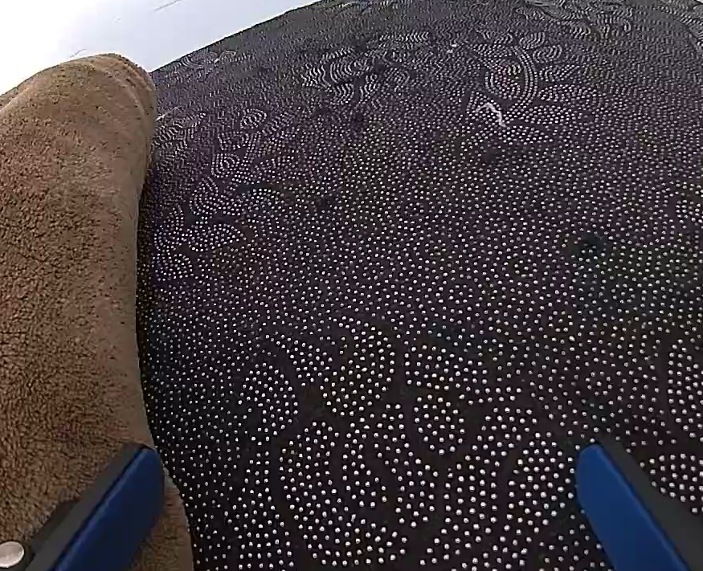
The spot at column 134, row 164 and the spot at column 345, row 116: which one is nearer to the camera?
spot at column 134, row 164

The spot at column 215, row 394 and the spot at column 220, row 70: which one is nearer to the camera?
spot at column 215, row 394

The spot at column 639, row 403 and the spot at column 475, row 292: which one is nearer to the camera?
spot at column 639, row 403

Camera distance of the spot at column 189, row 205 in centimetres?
24.5

